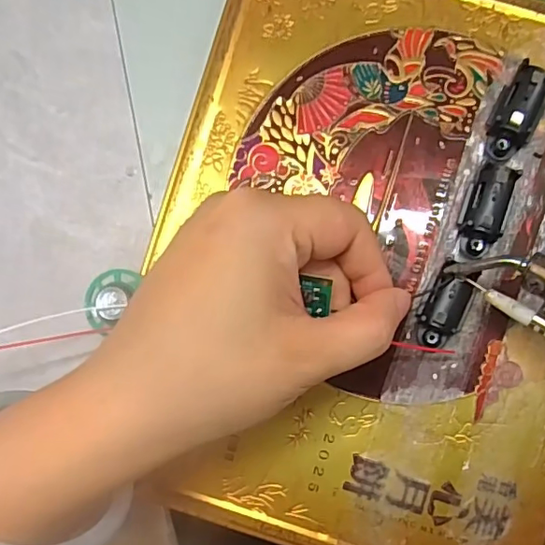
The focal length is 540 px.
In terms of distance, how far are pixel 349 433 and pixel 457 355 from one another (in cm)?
5.3

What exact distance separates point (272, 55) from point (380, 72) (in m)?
0.044

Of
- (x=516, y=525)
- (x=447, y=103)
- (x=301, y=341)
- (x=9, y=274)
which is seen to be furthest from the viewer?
(x=9, y=274)

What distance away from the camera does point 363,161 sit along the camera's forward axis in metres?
0.219

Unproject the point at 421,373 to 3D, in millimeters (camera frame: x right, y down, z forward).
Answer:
(59, 40, 204)

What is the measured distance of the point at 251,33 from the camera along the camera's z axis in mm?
234

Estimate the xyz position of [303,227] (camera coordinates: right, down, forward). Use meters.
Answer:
(0.010, -0.013, 0.164)

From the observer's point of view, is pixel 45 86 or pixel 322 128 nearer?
pixel 322 128

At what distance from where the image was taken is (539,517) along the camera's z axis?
7.42 inches

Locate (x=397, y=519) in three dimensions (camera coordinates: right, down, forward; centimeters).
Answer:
(5.0, 9.8, 19.8)

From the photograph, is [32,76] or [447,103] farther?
[32,76]

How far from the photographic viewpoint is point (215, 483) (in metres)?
0.214

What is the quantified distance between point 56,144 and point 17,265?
55 mm

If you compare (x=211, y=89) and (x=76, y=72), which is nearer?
(x=211, y=89)

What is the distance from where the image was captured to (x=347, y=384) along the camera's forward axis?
21.0 centimetres

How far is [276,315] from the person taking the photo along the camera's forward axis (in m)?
0.157

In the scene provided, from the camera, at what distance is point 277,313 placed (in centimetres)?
15.7

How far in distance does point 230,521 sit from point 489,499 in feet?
0.342

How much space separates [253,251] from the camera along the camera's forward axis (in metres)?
0.157

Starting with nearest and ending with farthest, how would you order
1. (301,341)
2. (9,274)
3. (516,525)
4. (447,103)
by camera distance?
(301,341), (516,525), (447,103), (9,274)

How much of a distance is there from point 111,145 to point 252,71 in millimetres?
70

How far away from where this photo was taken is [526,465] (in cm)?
19.3

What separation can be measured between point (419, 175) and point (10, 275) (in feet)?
0.593
